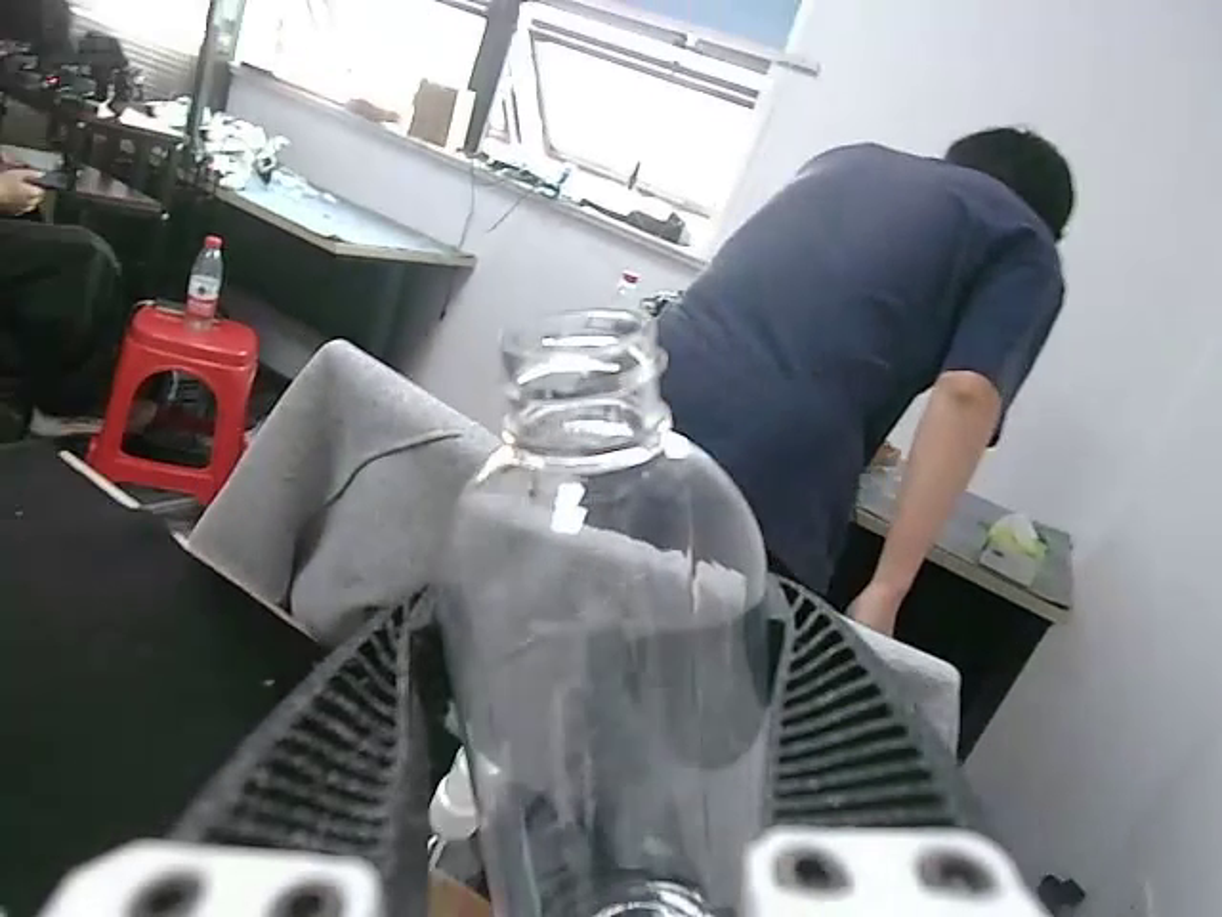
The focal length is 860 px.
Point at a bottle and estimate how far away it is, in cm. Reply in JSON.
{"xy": [604, 583], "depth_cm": 11.4}
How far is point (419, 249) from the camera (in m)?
2.29
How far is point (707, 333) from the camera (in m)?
1.01
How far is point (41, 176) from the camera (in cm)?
136.6
